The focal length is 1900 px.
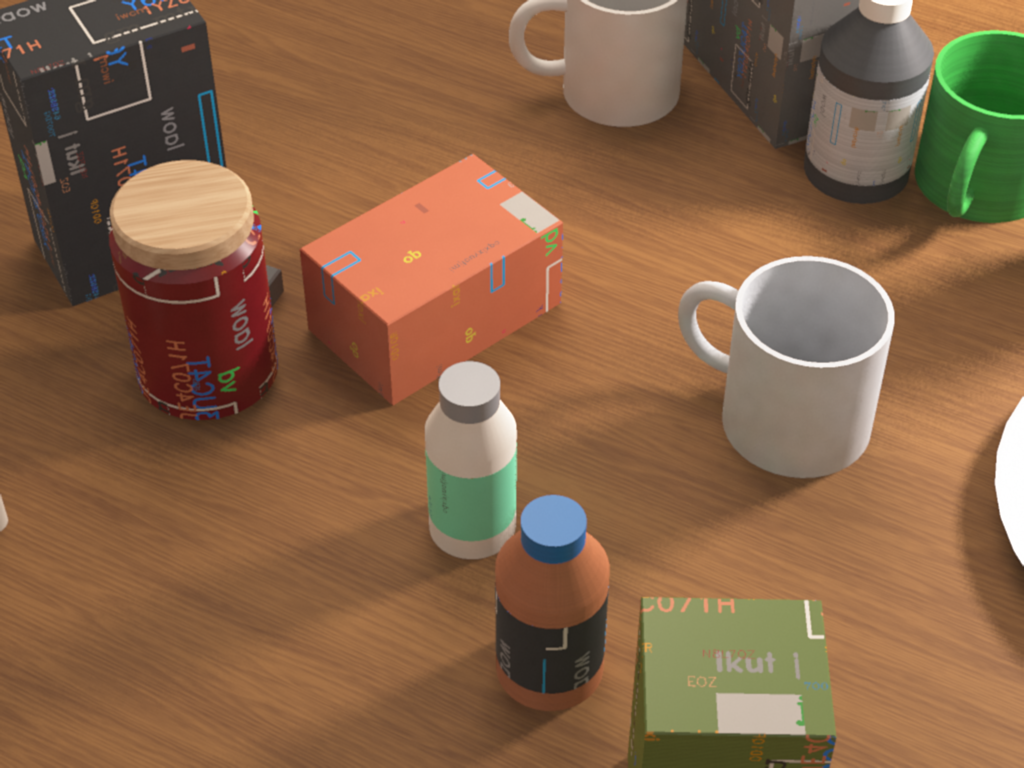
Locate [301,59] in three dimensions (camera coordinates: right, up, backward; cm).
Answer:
(-14.3, 22.0, -128.9)

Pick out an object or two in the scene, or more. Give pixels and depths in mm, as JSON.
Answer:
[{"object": "mug", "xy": [970, 138], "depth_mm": 1121}]

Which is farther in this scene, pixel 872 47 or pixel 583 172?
pixel 583 172

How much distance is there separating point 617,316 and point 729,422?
0.112 metres

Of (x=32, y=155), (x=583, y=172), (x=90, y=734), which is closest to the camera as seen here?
(x=90, y=734)

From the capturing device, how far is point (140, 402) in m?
1.073

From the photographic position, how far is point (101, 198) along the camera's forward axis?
1.082 metres

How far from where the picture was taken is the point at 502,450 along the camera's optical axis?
0.945 m

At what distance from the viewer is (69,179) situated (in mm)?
1062

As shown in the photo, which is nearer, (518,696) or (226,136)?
(518,696)

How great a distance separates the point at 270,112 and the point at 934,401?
1.553 ft

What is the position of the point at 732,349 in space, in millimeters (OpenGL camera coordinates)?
(118, 18, -1018)

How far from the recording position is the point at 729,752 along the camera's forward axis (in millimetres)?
783

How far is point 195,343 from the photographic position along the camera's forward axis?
39.82 inches

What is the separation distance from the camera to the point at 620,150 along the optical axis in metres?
1.224

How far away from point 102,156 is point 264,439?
0.600ft

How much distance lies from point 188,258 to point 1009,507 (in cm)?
44.6

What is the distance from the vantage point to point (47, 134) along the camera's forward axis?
1034 mm
